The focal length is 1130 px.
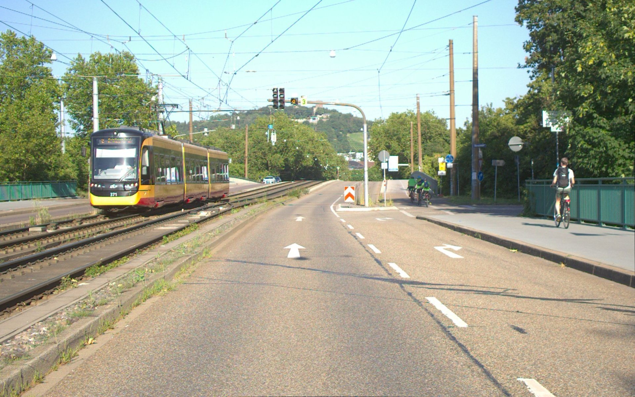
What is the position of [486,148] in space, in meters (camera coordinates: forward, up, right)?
(71.10, 2.85, 10.74)

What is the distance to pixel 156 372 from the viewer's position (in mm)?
8915

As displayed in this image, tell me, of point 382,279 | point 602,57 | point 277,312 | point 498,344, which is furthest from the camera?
point 602,57

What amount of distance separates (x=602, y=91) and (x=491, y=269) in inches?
616

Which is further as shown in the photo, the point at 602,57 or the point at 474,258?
the point at 602,57

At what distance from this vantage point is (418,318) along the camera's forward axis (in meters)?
12.5

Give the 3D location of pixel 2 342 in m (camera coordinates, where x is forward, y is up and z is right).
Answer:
(9.53, -1.24, -2.64)

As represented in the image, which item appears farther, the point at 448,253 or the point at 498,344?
the point at 448,253

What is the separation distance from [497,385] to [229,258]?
13605mm

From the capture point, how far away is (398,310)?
43.4ft

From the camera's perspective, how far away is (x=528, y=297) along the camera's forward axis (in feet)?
48.2

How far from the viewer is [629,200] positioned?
29624 millimetres

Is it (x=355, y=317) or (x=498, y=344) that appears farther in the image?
(x=355, y=317)

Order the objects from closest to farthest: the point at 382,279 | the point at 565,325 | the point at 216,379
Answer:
the point at 216,379, the point at 565,325, the point at 382,279

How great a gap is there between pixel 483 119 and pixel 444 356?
6229cm

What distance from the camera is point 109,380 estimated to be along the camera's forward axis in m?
8.59

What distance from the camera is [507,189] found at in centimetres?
7947

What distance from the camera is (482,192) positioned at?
71.0 meters

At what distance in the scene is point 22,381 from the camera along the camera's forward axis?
7921mm

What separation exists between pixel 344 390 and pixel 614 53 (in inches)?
1041

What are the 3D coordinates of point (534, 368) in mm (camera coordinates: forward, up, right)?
(9248, -1411, 1786)

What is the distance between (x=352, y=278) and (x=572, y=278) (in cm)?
344

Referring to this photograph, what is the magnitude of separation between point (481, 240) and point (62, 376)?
2078cm
